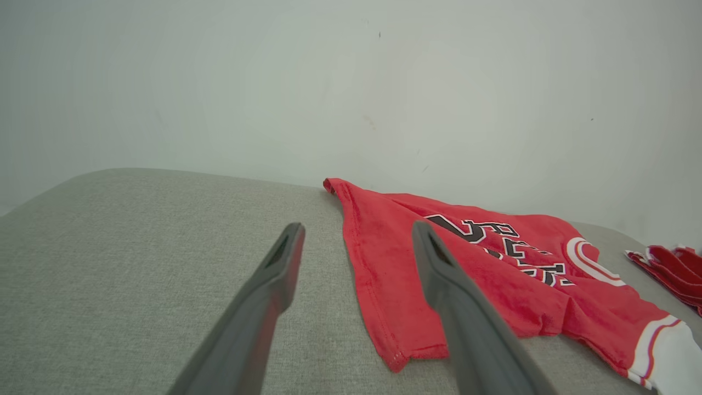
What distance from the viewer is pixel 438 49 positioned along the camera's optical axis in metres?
0.53

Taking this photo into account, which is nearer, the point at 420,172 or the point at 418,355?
the point at 418,355

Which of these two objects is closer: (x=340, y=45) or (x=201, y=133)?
(x=340, y=45)

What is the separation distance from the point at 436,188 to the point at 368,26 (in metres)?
0.39

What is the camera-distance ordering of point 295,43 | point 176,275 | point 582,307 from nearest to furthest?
point 176,275 < point 582,307 < point 295,43

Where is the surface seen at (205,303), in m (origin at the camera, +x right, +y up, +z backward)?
(-0.111, -0.072, -0.201)

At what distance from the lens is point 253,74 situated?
0.51 m

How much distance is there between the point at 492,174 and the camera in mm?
684

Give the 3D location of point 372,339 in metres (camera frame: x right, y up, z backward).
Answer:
(0.016, -0.099, -0.201)

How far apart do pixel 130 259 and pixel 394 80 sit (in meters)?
0.53

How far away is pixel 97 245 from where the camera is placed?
0.23 metres

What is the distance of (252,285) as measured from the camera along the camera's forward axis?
0.244 ft

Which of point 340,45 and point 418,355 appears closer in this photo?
point 418,355

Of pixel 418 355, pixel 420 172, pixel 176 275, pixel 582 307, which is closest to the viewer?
pixel 418 355

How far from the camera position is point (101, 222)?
263 millimetres

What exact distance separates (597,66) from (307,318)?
0.81m

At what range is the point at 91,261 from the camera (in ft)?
0.72

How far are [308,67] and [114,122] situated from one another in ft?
1.34

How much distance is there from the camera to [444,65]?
1.795ft

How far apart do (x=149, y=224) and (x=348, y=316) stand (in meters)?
0.22

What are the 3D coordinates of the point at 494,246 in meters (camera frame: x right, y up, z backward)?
(0.172, -0.046, -0.323)

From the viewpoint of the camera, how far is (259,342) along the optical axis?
0.207ft

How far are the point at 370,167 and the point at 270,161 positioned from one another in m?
0.23
